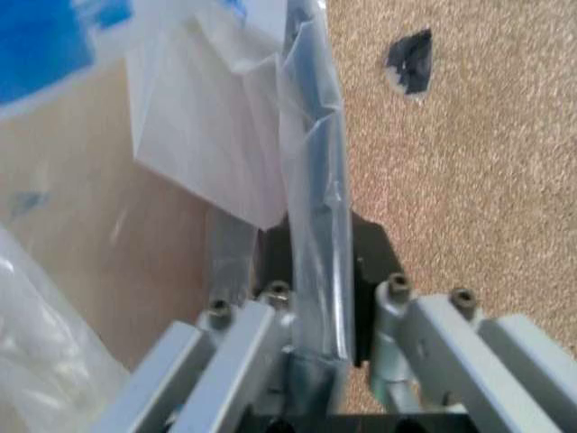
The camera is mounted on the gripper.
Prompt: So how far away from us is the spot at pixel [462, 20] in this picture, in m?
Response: Roughly 0.296 meters

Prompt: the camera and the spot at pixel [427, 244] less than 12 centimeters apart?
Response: No

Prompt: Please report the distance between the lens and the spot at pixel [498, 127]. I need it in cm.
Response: Roughly 26.7 centimeters

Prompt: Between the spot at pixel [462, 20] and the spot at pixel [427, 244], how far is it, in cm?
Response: Roughly 17.8 centimeters

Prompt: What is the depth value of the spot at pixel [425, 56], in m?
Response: Roughly 0.307 meters

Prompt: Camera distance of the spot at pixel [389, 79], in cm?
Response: Roughly 31.9 centimeters

